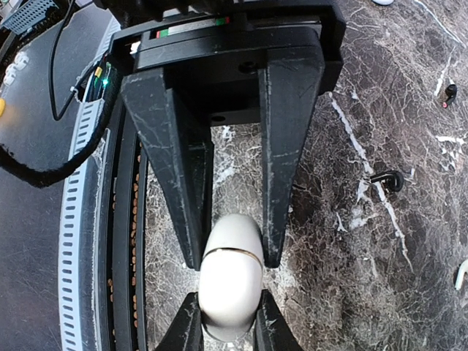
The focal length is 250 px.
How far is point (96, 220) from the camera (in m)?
0.246
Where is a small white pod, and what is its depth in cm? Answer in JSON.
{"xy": [231, 270], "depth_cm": 7.5}
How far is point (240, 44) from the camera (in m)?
0.077
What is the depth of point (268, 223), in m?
0.085
